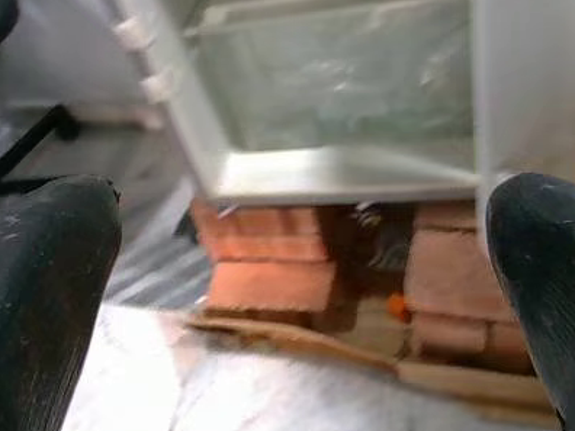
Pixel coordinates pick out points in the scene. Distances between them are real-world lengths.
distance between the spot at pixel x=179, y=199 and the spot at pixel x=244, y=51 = 0.517 m.
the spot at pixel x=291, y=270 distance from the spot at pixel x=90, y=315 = 0.866 m.
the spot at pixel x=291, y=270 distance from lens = 0.949 m.
